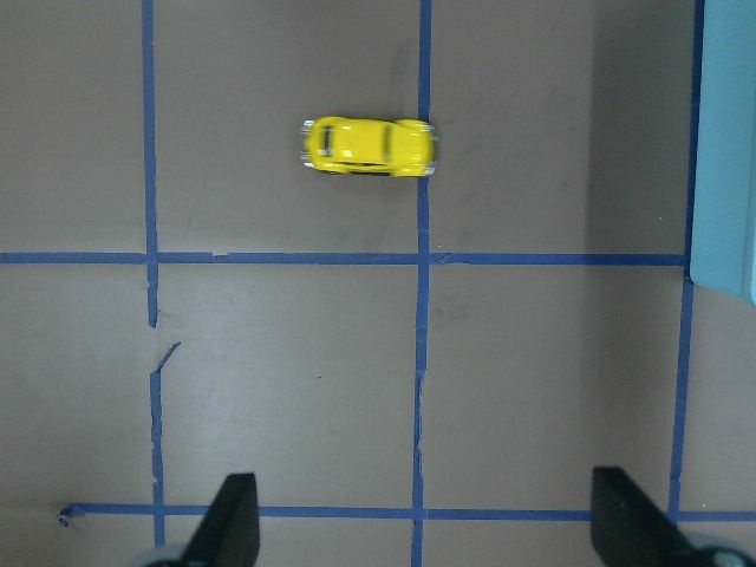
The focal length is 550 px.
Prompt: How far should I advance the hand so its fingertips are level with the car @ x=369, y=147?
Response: 31.7 centimeters

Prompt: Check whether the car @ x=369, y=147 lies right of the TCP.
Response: no

